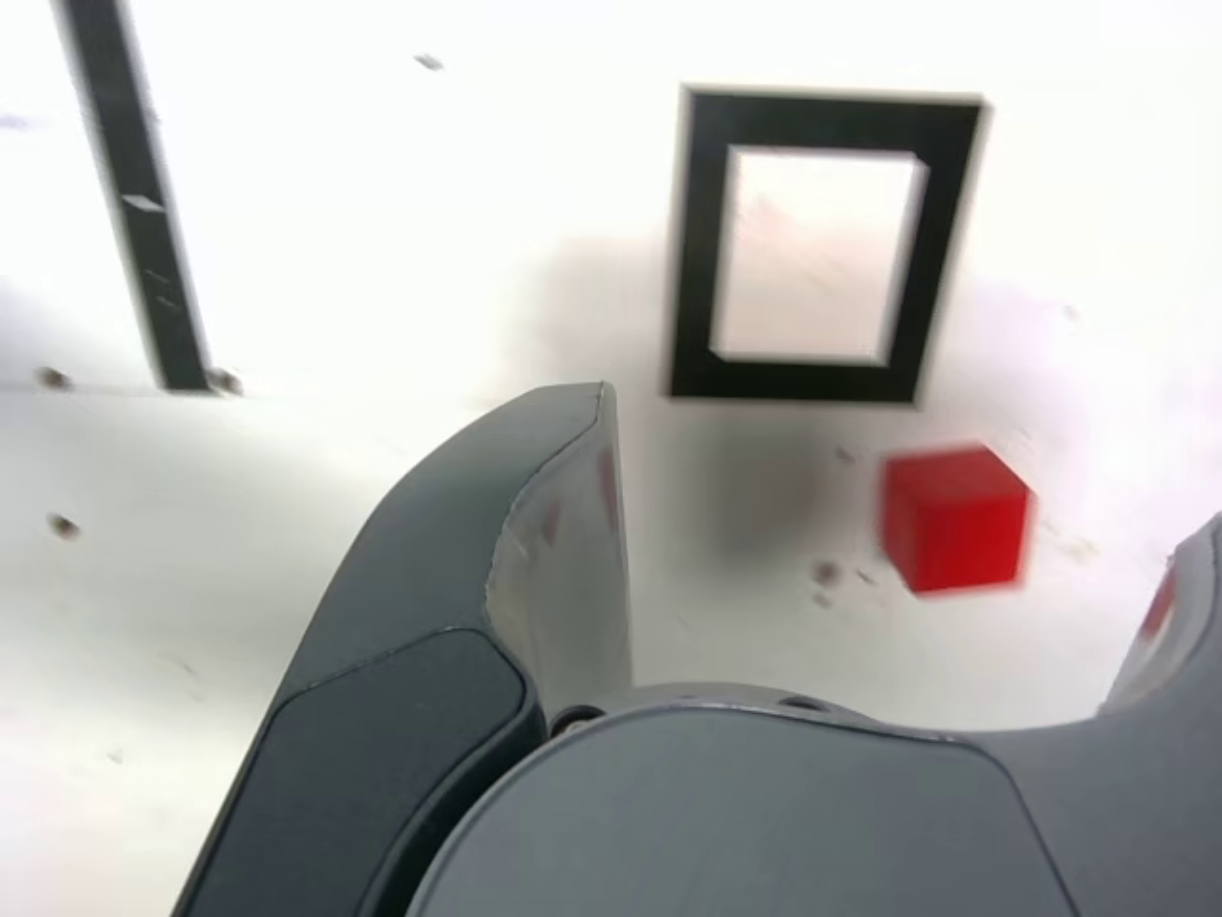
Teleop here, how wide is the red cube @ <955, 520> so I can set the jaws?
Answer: About 2.2 in
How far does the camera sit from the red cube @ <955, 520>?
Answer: About 10.1 in
